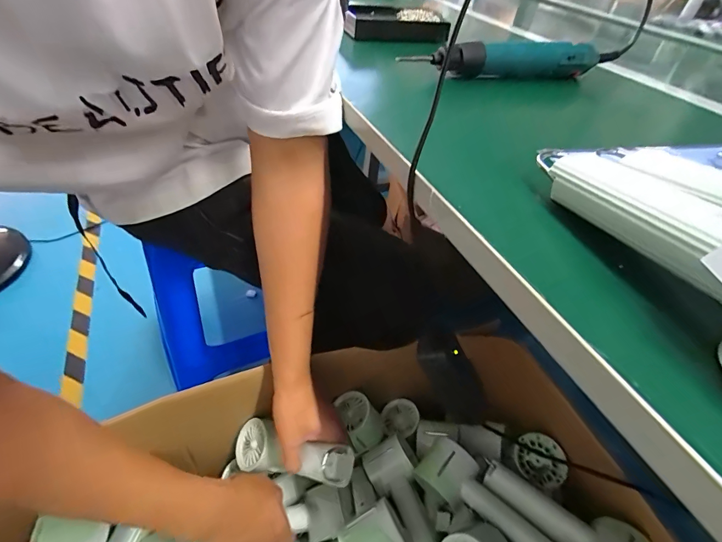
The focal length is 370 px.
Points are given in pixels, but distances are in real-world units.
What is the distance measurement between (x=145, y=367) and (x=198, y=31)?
92.6 centimetres

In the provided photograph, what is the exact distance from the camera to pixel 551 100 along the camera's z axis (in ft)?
1.40

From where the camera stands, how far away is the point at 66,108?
0.24 m

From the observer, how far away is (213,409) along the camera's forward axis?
487 mm

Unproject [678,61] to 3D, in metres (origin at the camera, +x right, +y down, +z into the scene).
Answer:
(1.057, -0.699, 1.221)

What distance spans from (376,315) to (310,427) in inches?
6.58

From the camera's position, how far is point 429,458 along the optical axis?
0.47 meters

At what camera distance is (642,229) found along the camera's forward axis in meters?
0.17

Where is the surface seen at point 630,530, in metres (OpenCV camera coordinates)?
(0.286, 0.276, 0.390)

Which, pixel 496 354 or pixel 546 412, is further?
pixel 496 354

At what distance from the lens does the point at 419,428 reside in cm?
55.1

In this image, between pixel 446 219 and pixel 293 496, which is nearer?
pixel 446 219

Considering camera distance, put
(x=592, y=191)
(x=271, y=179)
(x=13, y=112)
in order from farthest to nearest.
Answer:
1. (x=271, y=179)
2. (x=13, y=112)
3. (x=592, y=191)

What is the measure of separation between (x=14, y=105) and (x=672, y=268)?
0.37 m

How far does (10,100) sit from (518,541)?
1.898 ft

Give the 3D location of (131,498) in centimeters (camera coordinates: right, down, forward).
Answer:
(-19.4, 19.2, 31.0)

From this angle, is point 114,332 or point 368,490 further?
point 114,332

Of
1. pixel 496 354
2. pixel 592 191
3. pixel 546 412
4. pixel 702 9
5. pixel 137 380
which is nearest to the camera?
pixel 592 191

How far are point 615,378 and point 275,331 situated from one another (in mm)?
338

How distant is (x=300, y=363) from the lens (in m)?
0.42

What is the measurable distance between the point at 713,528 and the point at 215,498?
1.231ft

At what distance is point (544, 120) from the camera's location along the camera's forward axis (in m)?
0.43

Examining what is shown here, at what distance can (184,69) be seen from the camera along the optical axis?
25.1 centimetres
